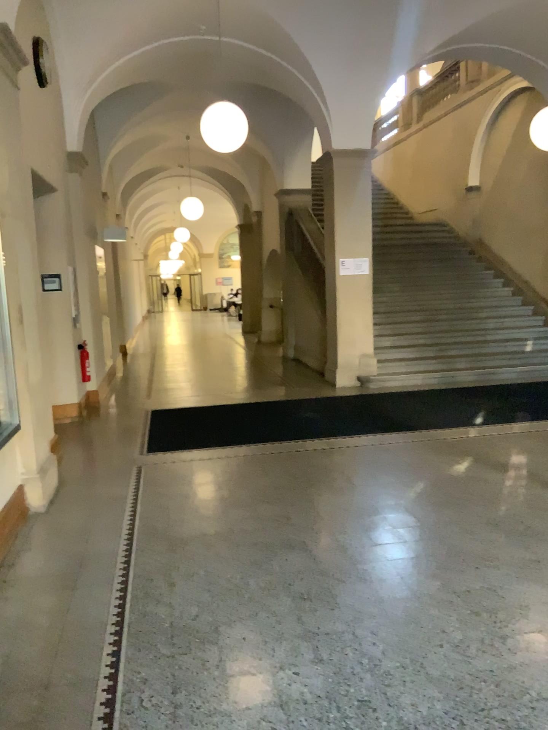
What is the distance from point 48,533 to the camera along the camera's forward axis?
12.8ft

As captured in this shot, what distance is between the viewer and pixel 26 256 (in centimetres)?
425

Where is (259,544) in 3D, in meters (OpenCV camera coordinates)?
(-0.08, 1.12, 3.64)

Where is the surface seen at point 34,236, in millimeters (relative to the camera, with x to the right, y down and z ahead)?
(-1757, -887, 4492)

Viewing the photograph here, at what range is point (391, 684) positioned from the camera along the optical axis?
2.36 m

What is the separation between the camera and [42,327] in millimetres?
4746

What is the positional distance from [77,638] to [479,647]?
5.76 feet

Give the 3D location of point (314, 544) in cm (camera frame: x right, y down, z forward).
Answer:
(24, 111, 361)

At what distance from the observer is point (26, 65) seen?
4391mm

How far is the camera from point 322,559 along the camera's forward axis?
3.42 metres

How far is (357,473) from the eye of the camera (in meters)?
4.94

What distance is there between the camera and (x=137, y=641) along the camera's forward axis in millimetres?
2691

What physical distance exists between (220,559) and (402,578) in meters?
1.02

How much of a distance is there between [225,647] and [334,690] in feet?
1.71

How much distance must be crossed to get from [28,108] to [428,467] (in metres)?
4.09

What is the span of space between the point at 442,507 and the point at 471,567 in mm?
842

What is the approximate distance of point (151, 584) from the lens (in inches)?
125
